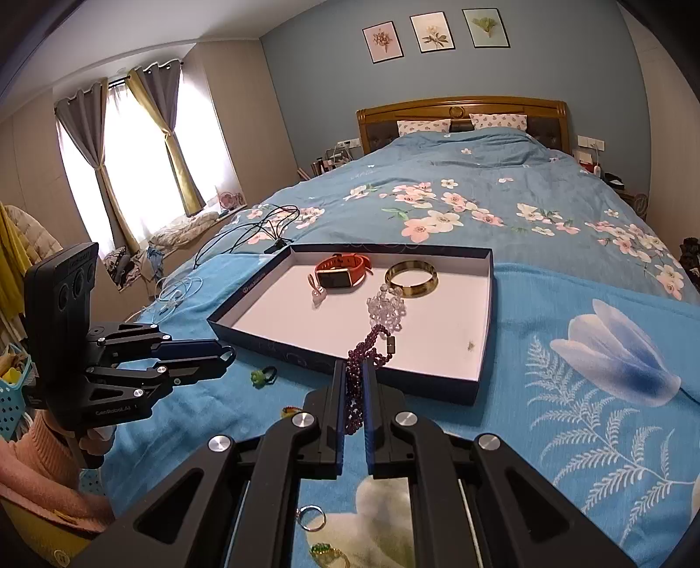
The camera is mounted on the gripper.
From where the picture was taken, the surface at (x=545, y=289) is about 24 centimeters away.
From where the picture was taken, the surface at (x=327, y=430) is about 8 centimeters away.
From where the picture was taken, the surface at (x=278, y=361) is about 26 centimeters away.
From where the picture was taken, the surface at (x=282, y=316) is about 32 centimeters away.
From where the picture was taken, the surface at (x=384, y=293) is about 29 centimeters away.
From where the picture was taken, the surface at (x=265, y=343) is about 25 centimeters away.
